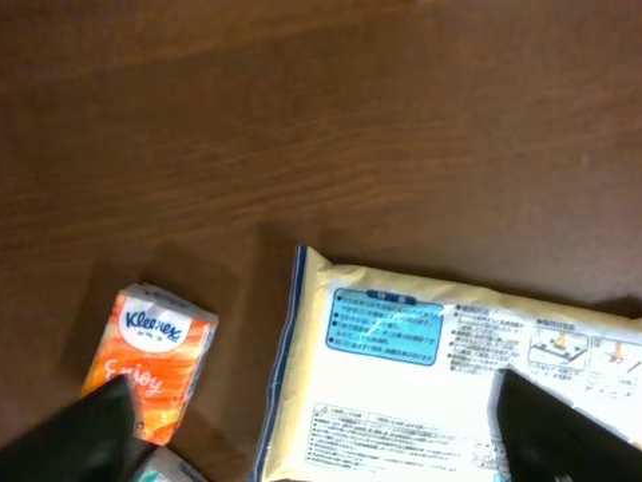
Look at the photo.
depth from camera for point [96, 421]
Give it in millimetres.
Looks like 77 millimetres.
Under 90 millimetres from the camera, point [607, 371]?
no
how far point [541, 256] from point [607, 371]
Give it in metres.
It comes to 0.071 metres.
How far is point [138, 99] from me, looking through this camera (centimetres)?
It's roughly 24.7 centimetres from the lens.
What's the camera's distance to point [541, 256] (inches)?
Roughly 10.3 inches.
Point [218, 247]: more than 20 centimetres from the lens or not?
yes
